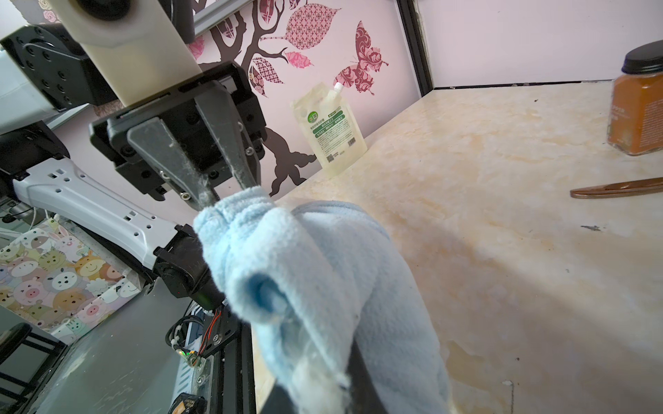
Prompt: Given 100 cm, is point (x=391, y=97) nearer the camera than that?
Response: yep

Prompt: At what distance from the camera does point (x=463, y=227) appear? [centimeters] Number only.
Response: 31.7

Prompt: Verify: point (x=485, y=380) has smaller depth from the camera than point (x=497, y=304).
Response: yep

